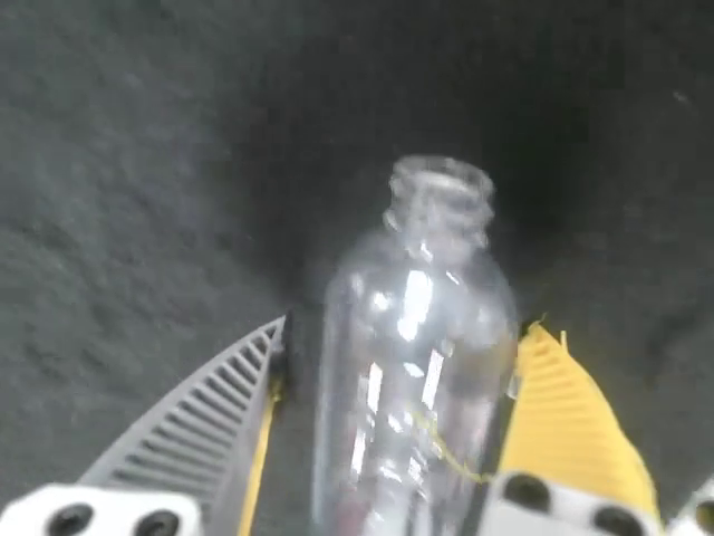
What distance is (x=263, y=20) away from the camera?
106 mm

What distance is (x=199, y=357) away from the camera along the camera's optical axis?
0.14 meters

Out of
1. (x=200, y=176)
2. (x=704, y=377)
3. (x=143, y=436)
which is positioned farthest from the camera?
(x=704, y=377)

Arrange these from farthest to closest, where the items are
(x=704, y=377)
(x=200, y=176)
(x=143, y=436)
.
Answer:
(x=704, y=377), (x=200, y=176), (x=143, y=436)

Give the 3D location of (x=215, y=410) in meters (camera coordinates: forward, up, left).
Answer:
(0.100, -0.029, 0.025)

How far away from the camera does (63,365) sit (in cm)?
14.0

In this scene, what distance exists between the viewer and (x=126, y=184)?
118 millimetres

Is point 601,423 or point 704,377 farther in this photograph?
point 704,377

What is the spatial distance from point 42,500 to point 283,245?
0.245ft

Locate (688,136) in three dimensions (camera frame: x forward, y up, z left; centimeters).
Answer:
(12.9, 3.2, -8.8)

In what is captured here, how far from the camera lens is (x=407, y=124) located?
4.75 inches

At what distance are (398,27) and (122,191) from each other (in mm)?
73

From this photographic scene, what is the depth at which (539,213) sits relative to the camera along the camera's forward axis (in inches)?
5.31

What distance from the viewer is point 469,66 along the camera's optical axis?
0.12 m

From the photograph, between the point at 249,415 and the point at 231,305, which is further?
the point at 231,305

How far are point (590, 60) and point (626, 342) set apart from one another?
3.40 inches

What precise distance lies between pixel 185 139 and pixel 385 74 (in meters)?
0.05

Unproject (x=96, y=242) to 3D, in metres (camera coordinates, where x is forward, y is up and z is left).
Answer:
(0.124, 0.005, 0.060)

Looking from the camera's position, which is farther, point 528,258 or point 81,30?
point 528,258

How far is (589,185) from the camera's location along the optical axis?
133 mm

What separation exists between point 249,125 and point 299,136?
0.01m

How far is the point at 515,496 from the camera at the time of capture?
7.8cm

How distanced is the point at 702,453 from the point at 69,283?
217 mm
